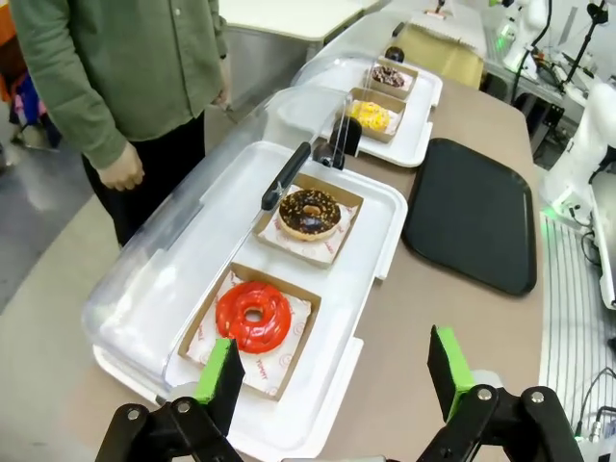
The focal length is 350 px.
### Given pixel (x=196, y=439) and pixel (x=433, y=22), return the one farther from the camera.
Between pixel (x=196, y=439) and pixel (x=433, y=22), the object deeper in the scene is pixel (x=433, y=22).

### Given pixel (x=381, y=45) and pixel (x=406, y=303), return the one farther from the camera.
Between pixel (x=381, y=45) and pixel (x=406, y=303), the object deeper in the scene is pixel (x=381, y=45).

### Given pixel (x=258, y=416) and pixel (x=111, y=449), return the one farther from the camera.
Between pixel (x=258, y=416) and pixel (x=111, y=449), the object deeper in the scene is pixel (x=258, y=416).

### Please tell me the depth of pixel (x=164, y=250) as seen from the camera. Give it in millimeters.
From where the picture was taken, pixel (x=164, y=250) is about 318 millimetres away.

